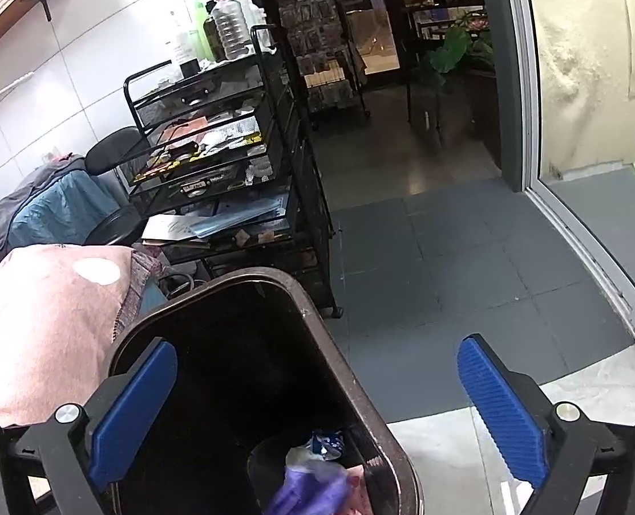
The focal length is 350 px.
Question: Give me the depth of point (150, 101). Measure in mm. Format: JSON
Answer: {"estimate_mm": 706}

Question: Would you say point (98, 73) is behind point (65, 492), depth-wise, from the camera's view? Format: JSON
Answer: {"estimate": true}

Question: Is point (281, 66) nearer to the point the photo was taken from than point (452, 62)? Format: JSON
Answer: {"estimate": true}

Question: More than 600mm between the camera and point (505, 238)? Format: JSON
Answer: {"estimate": true}

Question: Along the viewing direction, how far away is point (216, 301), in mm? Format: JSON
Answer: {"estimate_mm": 338}

